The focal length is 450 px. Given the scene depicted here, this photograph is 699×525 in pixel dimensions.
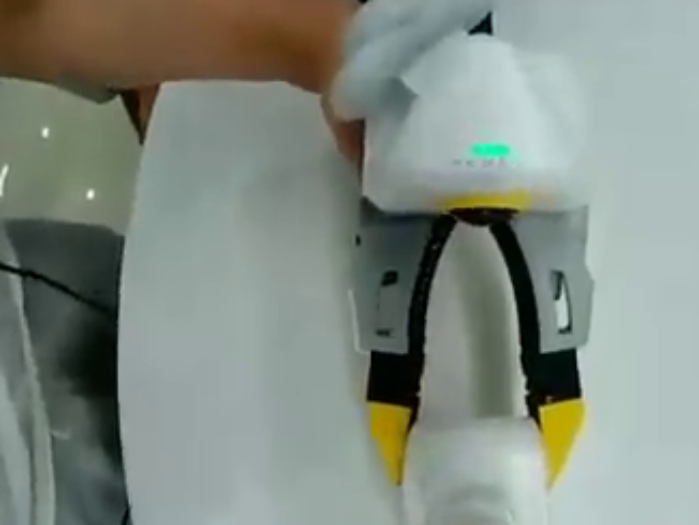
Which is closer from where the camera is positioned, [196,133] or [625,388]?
[625,388]

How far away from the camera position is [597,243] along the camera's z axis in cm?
28.9

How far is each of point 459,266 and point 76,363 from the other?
329 mm

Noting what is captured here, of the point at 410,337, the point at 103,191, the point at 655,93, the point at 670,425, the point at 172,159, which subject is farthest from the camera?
the point at 103,191

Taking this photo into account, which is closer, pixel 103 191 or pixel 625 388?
pixel 625 388

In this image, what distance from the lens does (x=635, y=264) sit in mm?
278

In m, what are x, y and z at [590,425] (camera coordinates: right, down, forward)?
(0.159, 0.107, 0.256)

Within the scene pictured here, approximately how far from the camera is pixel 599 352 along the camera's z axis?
0.268m

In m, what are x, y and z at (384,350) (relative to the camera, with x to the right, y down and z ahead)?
(0.016, 0.041, 0.208)

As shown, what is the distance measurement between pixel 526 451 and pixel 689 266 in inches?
8.31

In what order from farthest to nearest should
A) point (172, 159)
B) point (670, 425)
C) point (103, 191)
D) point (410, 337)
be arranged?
point (103, 191) → point (172, 159) → point (670, 425) → point (410, 337)

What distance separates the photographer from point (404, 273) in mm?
205

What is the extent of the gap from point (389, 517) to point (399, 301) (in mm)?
167

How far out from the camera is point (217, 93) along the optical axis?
403mm

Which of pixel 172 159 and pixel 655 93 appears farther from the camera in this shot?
pixel 172 159

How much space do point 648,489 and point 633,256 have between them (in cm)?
17.2

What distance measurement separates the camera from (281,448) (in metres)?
0.301

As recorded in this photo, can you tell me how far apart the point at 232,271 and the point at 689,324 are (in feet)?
1.136

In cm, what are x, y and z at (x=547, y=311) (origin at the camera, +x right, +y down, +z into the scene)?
(9.0, 2.1, 19.2)

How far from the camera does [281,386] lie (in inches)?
12.33

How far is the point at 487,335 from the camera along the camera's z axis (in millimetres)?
289

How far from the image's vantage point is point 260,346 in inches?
12.79

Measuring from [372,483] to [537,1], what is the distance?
0.443 m
